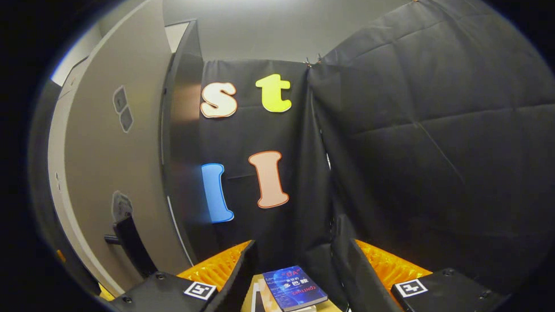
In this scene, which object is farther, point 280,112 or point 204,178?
point 280,112

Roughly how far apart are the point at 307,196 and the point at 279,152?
30.6cm

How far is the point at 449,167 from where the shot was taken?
32.8 cm

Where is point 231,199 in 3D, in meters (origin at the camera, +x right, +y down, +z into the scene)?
(-0.220, 0.226, 0.816)

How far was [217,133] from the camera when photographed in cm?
83.6

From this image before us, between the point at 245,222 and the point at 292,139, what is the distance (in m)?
0.55

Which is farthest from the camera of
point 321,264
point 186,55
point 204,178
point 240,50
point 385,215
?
point 240,50

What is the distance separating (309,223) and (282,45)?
52.31 inches

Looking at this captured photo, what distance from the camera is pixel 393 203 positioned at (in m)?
0.54

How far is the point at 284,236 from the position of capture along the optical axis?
897 mm

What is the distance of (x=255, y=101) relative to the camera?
3.071 feet

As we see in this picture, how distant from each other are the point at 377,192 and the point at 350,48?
755mm

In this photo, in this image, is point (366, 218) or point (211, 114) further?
point (211, 114)

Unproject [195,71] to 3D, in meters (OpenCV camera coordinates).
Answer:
(-0.266, -0.302, 0.474)

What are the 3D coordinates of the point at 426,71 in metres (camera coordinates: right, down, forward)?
(0.434, -0.307, 0.354)

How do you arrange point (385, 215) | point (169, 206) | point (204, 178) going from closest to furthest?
point (169, 206) → point (385, 215) → point (204, 178)

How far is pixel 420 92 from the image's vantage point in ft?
1.29

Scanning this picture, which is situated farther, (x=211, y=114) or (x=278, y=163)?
(x=278, y=163)

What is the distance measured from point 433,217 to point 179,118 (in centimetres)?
75.1

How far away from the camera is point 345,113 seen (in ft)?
2.44

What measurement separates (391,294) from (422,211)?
55.0 centimetres

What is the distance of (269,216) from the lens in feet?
2.89

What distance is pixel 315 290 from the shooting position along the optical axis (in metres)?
0.47
